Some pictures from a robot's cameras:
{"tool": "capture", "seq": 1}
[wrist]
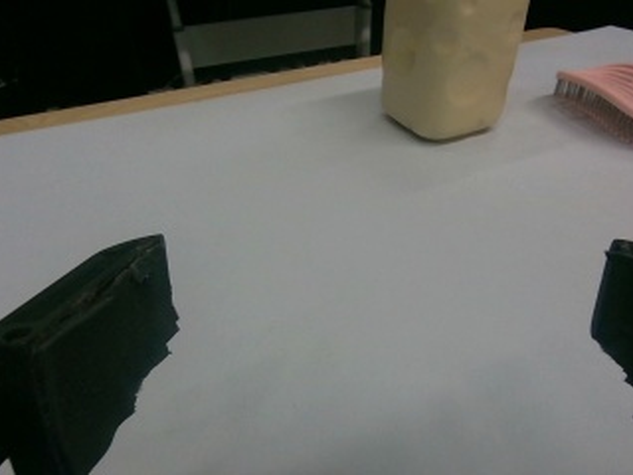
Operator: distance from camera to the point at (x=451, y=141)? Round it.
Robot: I'd say 34 centimetres.
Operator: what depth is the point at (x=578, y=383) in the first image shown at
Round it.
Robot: Roughly 17 centimetres from the viewpoint.
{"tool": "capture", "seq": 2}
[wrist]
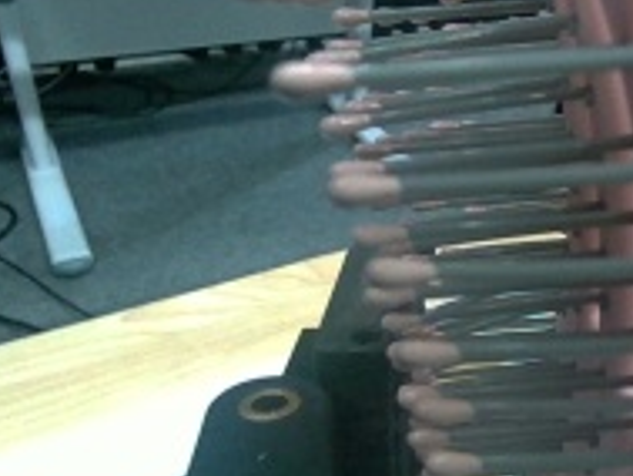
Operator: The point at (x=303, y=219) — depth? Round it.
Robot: The point at (x=303, y=219) sits about 161 centimetres away.
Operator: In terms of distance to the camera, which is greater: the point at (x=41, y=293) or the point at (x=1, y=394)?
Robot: The point at (x=41, y=293), it's more distant.
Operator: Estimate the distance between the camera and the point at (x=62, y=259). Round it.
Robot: 144 centimetres from the camera.
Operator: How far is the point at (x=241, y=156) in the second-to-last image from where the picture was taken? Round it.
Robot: Looks like 33 centimetres.
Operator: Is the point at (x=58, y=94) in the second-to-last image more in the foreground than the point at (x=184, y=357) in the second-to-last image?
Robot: no
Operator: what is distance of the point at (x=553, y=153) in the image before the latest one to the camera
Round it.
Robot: It's 32 centimetres away.
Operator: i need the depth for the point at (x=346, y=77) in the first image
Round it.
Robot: About 46 centimetres.
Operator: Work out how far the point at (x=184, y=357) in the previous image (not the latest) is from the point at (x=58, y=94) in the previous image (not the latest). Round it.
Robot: roughly 178 centimetres
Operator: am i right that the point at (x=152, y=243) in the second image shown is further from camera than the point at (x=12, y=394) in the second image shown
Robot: yes
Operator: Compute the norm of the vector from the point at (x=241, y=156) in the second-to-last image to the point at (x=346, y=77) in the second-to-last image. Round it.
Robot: Estimated: 19 centimetres.
